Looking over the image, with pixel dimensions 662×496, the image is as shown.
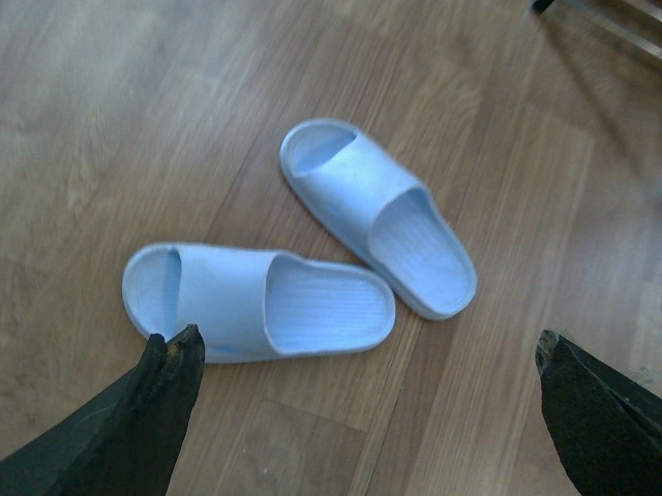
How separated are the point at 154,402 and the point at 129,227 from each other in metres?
0.339

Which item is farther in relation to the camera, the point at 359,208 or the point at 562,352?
the point at 359,208

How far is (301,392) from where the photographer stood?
392 mm

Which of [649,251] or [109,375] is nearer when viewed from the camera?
[109,375]

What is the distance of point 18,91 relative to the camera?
0.373m

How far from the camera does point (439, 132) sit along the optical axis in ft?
1.577

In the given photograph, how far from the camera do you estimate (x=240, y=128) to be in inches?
16.49

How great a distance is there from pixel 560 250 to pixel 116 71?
0.529 metres

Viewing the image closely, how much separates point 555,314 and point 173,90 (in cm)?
48.8

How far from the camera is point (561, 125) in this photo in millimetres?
533

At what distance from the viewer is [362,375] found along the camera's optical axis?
41.0 cm

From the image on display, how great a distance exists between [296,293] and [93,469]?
0.322 m

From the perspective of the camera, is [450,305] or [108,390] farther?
[450,305]

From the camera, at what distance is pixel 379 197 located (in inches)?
15.13

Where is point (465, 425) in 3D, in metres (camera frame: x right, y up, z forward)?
(0.142, -0.179, 0.429)

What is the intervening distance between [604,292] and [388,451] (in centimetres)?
33.3

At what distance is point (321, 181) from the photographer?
15.37 inches

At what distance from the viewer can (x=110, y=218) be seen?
37.2 centimetres

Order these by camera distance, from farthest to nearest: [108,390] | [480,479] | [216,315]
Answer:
[480,479], [216,315], [108,390]

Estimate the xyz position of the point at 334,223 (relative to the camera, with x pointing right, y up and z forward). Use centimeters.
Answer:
(0.4, 3.0, 40.4)

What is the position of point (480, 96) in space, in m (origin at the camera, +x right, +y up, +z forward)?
(0.185, 0.194, 0.505)

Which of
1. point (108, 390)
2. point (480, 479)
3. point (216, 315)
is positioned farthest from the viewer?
point (480, 479)
